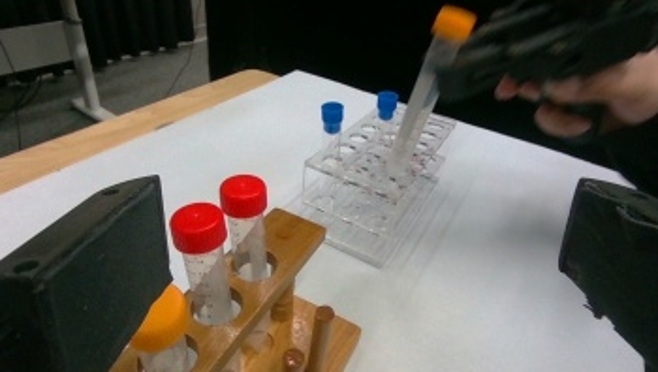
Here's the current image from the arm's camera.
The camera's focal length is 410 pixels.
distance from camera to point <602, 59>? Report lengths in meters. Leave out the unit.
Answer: 0.234
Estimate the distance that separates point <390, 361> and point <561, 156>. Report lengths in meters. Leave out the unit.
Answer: 0.389
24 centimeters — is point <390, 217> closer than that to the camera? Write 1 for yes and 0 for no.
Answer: 0
